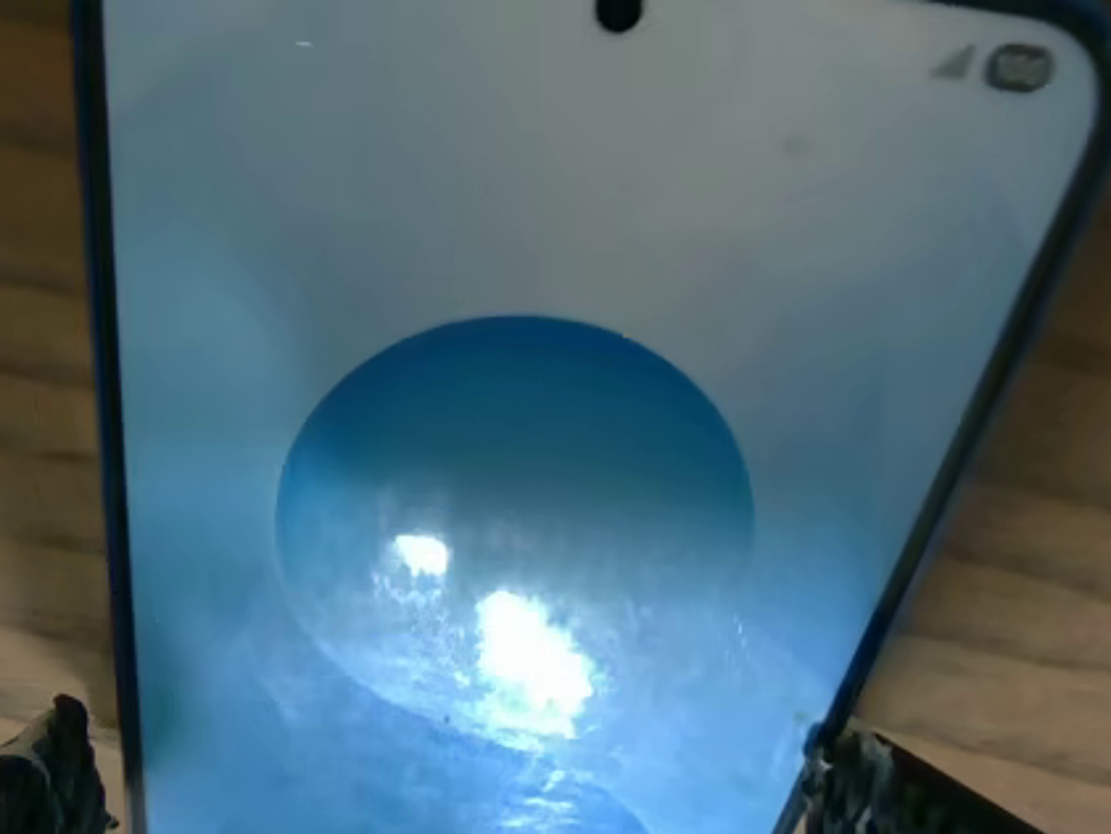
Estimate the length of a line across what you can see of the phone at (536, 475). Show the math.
Physical size ≈ 8.4 cm
Edges: (106, 475), (959, 475)
Apparent size = 959 - 106 = 853 px
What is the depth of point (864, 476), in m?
0.080
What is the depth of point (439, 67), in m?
0.064
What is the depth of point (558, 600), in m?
0.083
